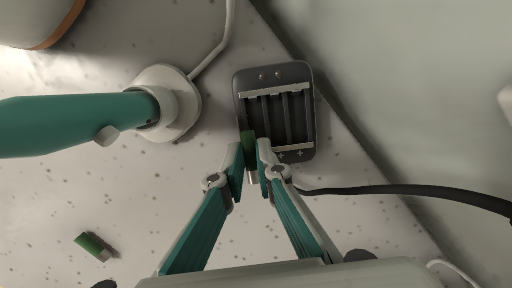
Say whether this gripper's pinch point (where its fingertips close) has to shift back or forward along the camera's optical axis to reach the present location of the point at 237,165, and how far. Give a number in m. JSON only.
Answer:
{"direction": "back", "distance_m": 0.025}

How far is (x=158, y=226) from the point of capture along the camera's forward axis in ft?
0.883

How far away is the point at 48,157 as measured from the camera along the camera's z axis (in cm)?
24.4

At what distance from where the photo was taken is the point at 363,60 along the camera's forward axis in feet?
0.434

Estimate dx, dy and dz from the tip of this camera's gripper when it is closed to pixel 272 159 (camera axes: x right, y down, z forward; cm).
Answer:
(1.7, -0.3, -3.1)

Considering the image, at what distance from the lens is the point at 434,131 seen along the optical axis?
0.122 meters

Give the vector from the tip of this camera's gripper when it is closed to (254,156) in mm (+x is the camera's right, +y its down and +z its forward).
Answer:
(4, -2, 7)

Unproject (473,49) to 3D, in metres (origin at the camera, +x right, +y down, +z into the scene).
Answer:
(0.075, -0.033, 0.068)

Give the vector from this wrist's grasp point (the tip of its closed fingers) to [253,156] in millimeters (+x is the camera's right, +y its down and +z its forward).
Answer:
(3, -2, 7)

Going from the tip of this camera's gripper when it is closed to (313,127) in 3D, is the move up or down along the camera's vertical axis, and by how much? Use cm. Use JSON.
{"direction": "up", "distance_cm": 3.1}

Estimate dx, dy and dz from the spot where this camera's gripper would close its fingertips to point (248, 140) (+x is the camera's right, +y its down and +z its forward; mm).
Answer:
(-1, -17, 4)

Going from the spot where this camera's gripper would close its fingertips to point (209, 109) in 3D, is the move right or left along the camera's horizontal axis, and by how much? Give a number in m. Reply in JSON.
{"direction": "left", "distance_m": 0.048}

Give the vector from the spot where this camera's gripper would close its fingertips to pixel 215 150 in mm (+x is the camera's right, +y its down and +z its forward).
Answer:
(-44, -6, 67)

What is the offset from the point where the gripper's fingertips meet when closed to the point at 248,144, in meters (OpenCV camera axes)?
(-0.001, -0.013, 0.004)

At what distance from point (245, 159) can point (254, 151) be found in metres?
0.011

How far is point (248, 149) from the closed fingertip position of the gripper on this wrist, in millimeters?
10

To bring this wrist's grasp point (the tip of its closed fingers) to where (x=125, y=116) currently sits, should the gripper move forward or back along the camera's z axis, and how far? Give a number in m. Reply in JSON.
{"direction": "back", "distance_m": 0.035}

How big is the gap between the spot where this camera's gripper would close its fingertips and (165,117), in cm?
8.8

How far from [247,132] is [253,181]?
1.80 inches
